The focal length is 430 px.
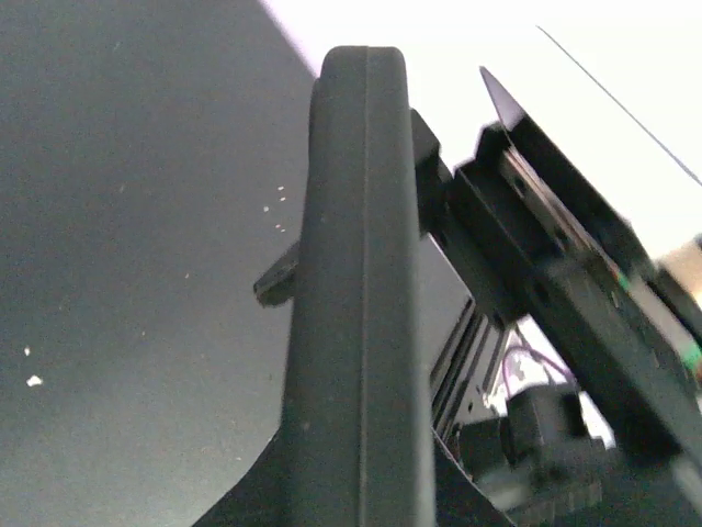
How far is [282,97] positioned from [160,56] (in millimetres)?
155

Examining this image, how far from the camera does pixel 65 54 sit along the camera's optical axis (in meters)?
0.34

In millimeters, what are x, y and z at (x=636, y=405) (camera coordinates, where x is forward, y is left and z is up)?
(105, -70, -34)

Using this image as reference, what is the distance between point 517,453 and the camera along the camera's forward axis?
0.40m

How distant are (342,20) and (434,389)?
0.54 meters

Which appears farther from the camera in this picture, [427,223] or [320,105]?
[427,223]

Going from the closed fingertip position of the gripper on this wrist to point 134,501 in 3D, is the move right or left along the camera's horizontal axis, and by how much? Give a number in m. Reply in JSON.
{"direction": "left", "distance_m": 0.127}

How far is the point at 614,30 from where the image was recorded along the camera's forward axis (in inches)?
19.36

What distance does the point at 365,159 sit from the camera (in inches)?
2.73

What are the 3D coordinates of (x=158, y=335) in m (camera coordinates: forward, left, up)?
(0.300, 0.135, -0.048)

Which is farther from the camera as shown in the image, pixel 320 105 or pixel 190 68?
pixel 190 68

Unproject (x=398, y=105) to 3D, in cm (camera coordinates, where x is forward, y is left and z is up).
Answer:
(7.8, -0.8, 2.9)

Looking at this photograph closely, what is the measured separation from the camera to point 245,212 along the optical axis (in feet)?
1.34

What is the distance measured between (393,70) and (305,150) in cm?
45.3

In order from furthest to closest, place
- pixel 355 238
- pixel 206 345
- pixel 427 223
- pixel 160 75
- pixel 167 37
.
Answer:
pixel 167 37
pixel 160 75
pixel 206 345
pixel 427 223
pixel 355 238

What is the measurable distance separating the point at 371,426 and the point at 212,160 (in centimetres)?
40.0

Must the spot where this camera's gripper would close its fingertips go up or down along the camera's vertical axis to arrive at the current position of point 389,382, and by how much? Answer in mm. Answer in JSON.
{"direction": "up", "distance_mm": 19}

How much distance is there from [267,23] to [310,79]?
9.4 centimetres

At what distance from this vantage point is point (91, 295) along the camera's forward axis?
280 mm

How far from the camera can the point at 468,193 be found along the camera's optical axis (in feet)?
0.50

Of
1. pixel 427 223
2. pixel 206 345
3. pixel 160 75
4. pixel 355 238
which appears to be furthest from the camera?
pixel 160 75

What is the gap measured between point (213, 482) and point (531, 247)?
25.5cm

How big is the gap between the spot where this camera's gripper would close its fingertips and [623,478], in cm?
6.7

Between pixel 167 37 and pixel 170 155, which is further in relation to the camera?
pixel 167 37

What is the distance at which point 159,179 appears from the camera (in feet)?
1.17

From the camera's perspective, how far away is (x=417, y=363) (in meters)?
0.05

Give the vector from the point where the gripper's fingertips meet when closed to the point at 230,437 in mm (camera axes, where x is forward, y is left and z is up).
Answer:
(208, 86, -88)
